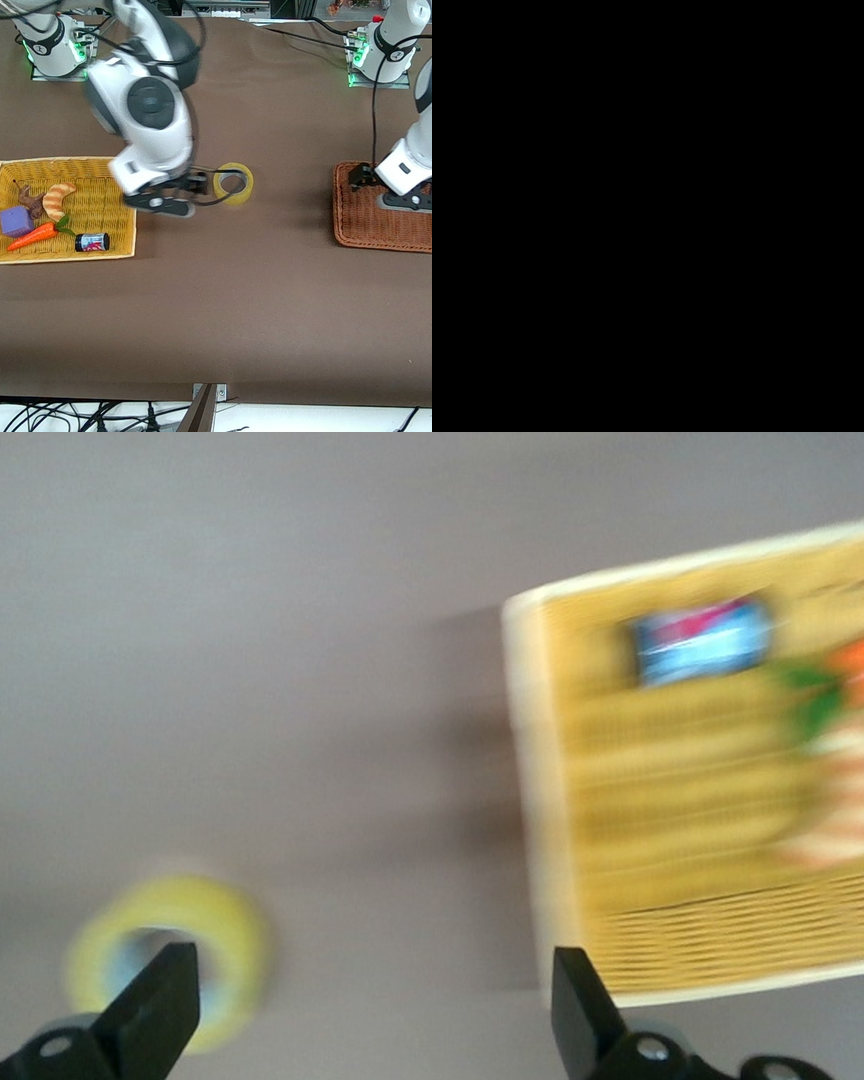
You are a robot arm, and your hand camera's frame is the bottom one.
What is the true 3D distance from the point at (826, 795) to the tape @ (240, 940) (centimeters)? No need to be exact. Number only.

43

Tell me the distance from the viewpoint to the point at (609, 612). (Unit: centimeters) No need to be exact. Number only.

38

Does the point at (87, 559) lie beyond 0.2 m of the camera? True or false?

True

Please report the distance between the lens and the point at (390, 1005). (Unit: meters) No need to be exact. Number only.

0.47

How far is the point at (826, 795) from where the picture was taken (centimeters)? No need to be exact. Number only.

44

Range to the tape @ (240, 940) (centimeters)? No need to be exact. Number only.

42

